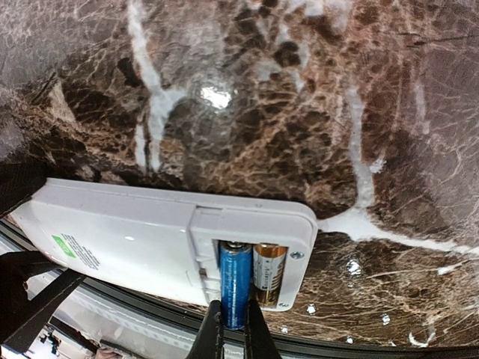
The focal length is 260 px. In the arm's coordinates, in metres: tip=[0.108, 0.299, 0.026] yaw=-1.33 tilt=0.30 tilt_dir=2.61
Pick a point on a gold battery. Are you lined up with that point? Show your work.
Gold battery: pixel (268, 256)
Going straight down, the gripper lands at: (233, 310)
Gap right in the picture ~ 0.009 m
Gap up in the picture ~ 0.038 m
Picture right, in the arm's axes = (cos(yaw), sin(yaw)) = (cos(-1.33), sin(-1.33)) = (0.238, -0.971)
Picture up, in the arm's axes = (-sin(yaw), cos(yaw)) = (0.971, 0.238)
Move = gap right * picture right + gap up * picture up = 0.009 * (0.238, -0.971) + 0.038 * (0.971, 0.238) = (0.039, 0.000) m
Target = tip + move = (0.108, 0.299) + (0.039, 0.000) = (0.147, 0.299) m
Length of the move = sqrt(0.039**2 + 0.000**2) = 0.039 m
Lined up (within 0.02 m)? 0.039 >= 0.02, so no
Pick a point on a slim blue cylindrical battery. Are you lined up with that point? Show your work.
Slim blue cylindrical battery: pixel (235, 254)
Going straight down, the gripper lands at: (233, 310)
Gap right in the picture ~ -0.001 m
Gap up in the picture ~ 0.035 m
Picture right, in the arm's axes = (cos(yaw), sin(yaw)) = (cos(-1.33), sin(-1.33)) = (0.238, -0.971)
Picture up, in the arm's axes = (-sin(yaw), cos(yaw)) = (0.971, 0.238)
Move = gap right * picture right + gap up * picture up = -0.001 * (0.238, -0.971) + 0.035 * (0.971, 0.238) = (0.034, 0.009) m
Target = tip + move = (0.108, 0.299) + (0.034, 0.009) = (0.142, 0.308) m
Length of the move = sqrt(0.034**2 + 0.009**2) = 0.035 m
Lined up (within 0.02 m)? 0.035 >= 0.02, so no
